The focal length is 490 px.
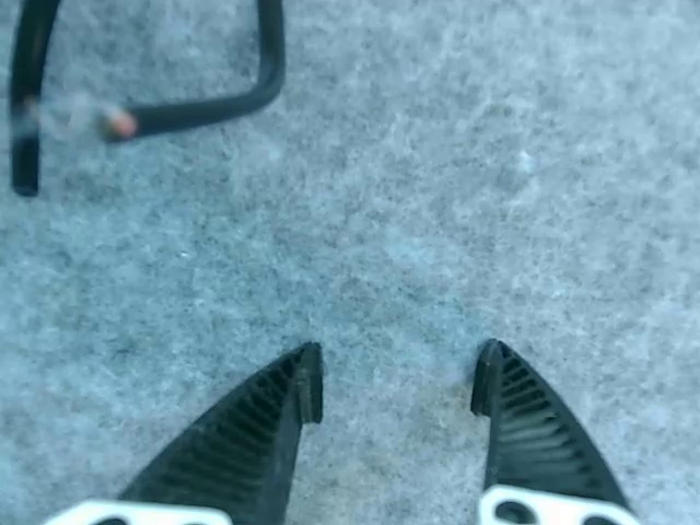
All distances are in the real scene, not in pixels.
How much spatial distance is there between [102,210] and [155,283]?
0.066 feet

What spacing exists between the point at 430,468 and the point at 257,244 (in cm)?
6.9

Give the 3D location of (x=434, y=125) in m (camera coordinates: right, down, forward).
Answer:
(0.016, -0.031, 0.110)

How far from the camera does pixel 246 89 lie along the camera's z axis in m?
0.108

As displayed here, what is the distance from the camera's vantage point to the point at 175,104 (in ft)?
0.354

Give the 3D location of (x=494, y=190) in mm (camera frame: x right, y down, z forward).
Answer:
(30, -16, 112)

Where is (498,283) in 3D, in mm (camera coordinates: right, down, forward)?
(31, 5, 115)

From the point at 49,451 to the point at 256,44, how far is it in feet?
0.353

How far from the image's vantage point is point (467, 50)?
0.108 meters

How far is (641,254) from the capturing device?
114 millimetres

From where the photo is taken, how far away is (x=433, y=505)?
0.403 ft

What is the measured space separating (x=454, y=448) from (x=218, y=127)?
0.094 meters

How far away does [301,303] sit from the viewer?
0.115m

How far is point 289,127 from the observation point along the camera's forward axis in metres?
0.109

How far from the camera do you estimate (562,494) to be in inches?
2.98

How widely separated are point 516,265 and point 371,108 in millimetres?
49

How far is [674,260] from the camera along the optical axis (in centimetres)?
11.5

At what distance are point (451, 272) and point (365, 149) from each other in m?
0.034
